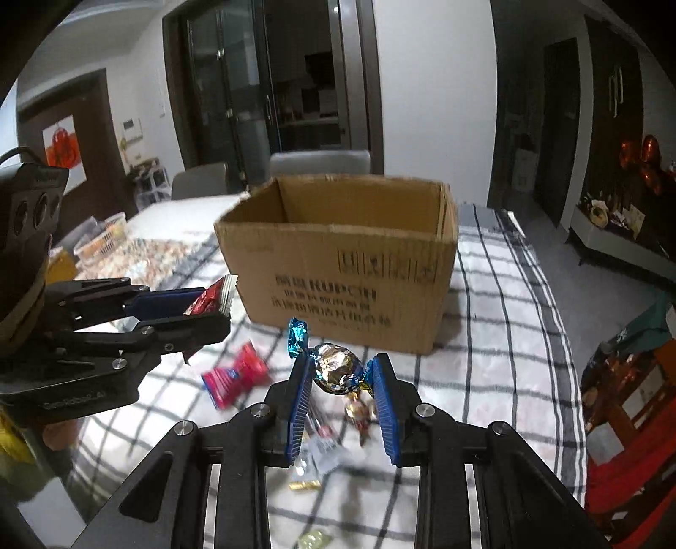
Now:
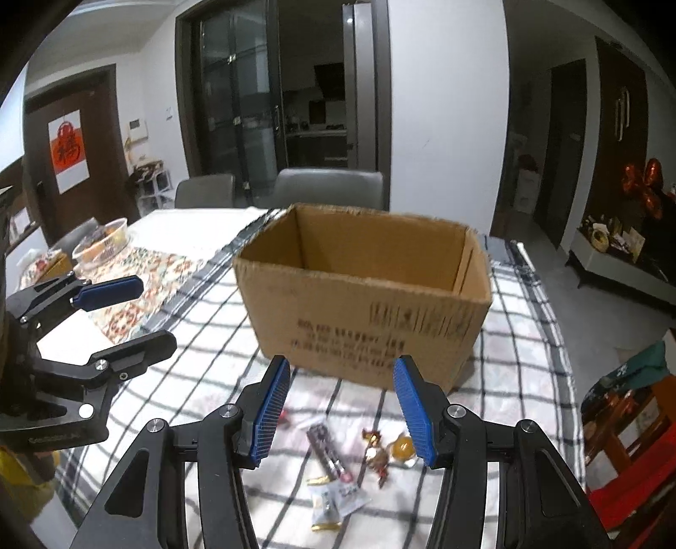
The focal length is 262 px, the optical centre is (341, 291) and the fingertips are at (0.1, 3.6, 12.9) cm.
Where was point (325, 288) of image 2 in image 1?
[295, 240]
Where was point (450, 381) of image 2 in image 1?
[430, 333]
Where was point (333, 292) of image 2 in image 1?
[303, 243]
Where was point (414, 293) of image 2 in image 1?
[376, 235]
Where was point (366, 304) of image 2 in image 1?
[334, 252]
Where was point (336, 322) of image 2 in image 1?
[309, 274]
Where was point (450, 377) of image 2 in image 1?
[429, 329]
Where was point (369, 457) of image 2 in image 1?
[349, 413]
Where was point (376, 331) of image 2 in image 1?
[347, 280]
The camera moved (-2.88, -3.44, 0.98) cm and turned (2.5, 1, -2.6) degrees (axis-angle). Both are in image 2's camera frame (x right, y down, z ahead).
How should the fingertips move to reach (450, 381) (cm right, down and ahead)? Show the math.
In image 1: (430, 333)
Lens distortion: too large to triangulate
Depth by eye ≈ 23.9 cm
Right of the camera ≈ 11.0 cm
Down from the camera ≈ 9.2 cm
From the fingertips = (right, down, depth) − fingertips = (11.0, 9.2, 23.9) − (0.1, 3.6, 12.9) = (10.9, 5.6, 11.0) cm
If I closed now, would that point be between the fingertips? no
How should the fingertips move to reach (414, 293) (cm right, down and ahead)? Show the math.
In image 1: (376, 235)
Lens distortion: small
Corrected for the turn = (376, 235) rotated by (-2.5, -1, 2.6) degrees = (373, 248)
Parallax in y = 248 − 293 = -45 px
Pixels from centre = 248 − 291 = -43 px
Depth = (focal length × move down − pixels from centre × move ahead) ÷ parallax = (262 × (-3.44) − (-43) × 0.98) ÷ (-45) = (-901.28 − (-42.14)) ÷ (-45) = -859.14 ÷ (-45) = 19.1 cm
Right of the camera = (x − centre x) × depth ÷ focal length = (414 − 341) × 19.1 ÷ 262 = 5.3 cm
Down from the camera = (y − centre y) × depth ÷ focal length = (293 − 291) × 19.1 ÷ 262 = 0.1 cm
From the fingertips = (right, down, depth) − fingertips = (5.3, 0.1, 19.1) − (0.1, 3.6, 12.9) = (5.2, -3.5, 6.2) cm
If I closed now, would that point be between the fingertips? no
